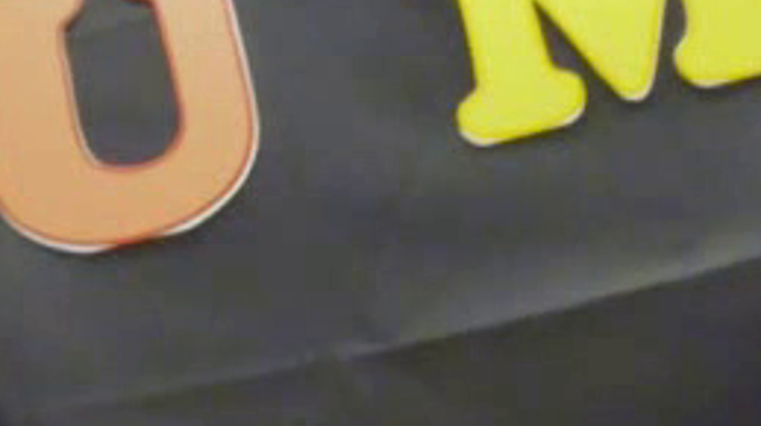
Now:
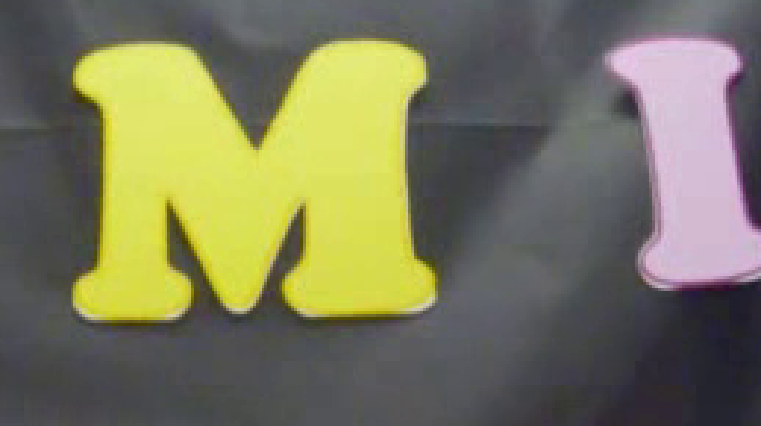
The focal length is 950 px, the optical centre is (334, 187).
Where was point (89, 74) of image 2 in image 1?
out of view
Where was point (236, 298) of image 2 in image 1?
[631, 83]
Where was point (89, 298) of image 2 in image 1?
[478, 121]
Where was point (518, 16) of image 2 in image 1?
out of view
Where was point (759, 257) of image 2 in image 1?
out of view
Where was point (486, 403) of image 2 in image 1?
out of view
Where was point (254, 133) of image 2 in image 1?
out of view
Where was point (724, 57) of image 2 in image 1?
out of view
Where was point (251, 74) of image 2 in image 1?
out of view
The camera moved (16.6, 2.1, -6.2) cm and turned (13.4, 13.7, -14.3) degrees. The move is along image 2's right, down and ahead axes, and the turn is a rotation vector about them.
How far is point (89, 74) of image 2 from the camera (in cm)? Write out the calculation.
Same point in image 1: out of view, so can't triangulate
Depth ≈ 93.8 cm
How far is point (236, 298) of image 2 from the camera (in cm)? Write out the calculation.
Same point in image 1: (631, 83)
Lens distortion: too large to triangulate
Depth ≈ 90.9 cm
